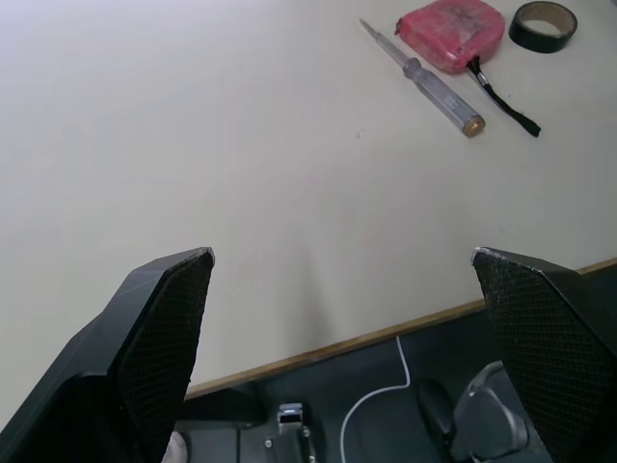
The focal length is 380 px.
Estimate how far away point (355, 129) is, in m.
0.239
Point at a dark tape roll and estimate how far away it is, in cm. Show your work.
Location: (560, 19)
Edges: (515, 15), (570, 37)
Apparent size = sqrt((570 - 515)**2 + (37 - 15)**2) = 59 px
Physical size ~ 3.9 cm
Depth = focal length * physical size / apparent size = 380 * 3.9 / 59 = 25.1 cm
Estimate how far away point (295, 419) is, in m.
0.749
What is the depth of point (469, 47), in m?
0.251
